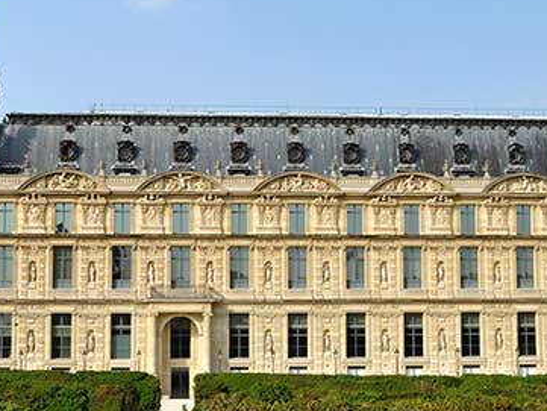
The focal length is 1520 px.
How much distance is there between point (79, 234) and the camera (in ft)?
225

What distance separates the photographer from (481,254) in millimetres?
70445

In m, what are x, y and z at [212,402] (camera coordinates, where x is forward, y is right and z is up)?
(28.57, -1.13, -3.69)

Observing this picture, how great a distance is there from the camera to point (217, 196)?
6936cm

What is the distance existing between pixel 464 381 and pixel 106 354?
27801mm

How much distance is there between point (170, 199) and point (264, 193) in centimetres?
429

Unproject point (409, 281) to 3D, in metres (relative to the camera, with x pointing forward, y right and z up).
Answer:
(70.33, 6.31, -3.51)

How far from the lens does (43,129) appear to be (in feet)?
235

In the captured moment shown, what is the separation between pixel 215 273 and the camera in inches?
2725

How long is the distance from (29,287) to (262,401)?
3974 centimetres

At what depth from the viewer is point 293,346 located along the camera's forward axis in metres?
69.4

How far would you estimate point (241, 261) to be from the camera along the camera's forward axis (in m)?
69.5

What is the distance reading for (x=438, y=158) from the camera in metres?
72.2

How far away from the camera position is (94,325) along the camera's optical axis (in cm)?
6852

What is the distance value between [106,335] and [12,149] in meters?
9.94

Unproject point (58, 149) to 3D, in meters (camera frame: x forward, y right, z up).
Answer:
(70.96, -10.02, 2.61)

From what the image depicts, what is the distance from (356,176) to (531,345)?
11215 millimetres

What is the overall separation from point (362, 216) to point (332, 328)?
5360 millimetres
